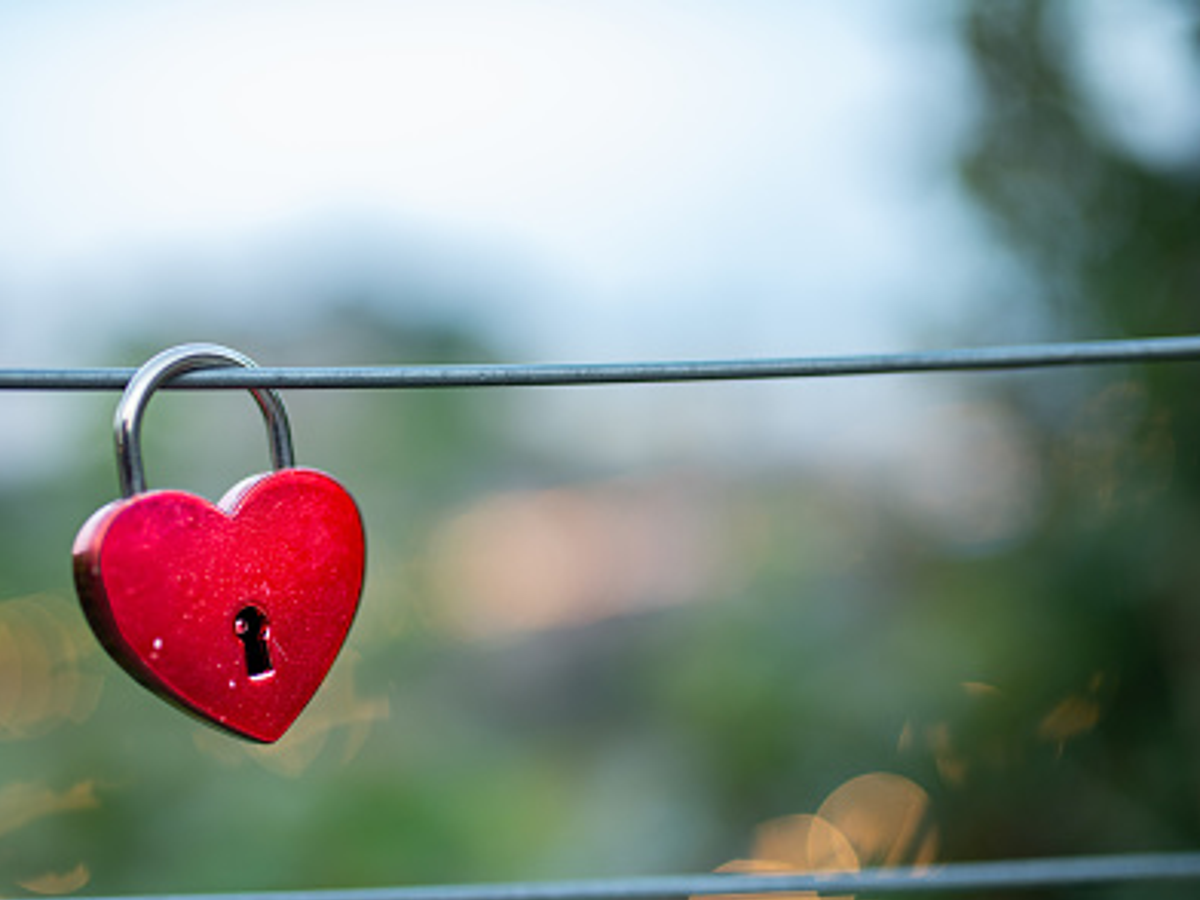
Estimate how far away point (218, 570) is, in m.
0.35
